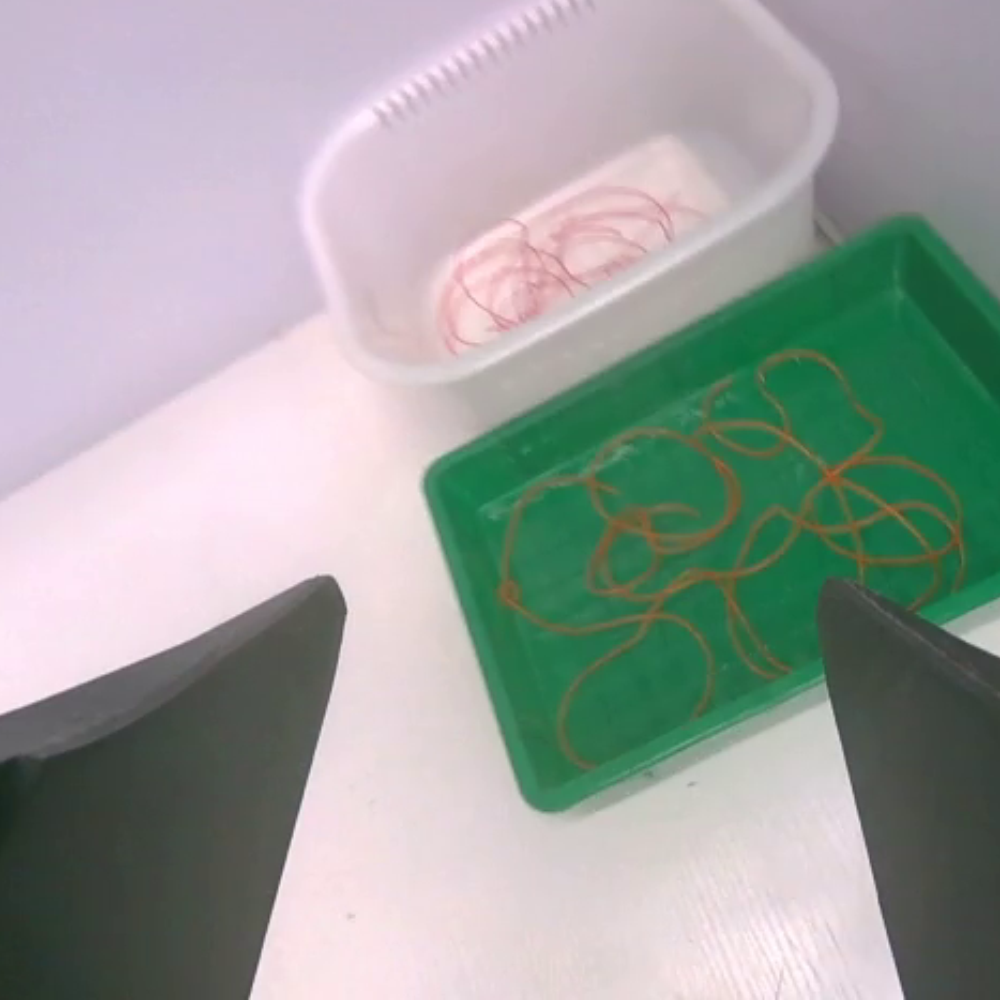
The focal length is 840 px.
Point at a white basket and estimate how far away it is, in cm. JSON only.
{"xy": [637, 78], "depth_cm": 67.7}
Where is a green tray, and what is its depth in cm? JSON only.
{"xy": [971, 399], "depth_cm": 53.7}
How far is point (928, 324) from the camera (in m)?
0.568
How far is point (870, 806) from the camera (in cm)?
12.2
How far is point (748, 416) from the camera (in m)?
0.582
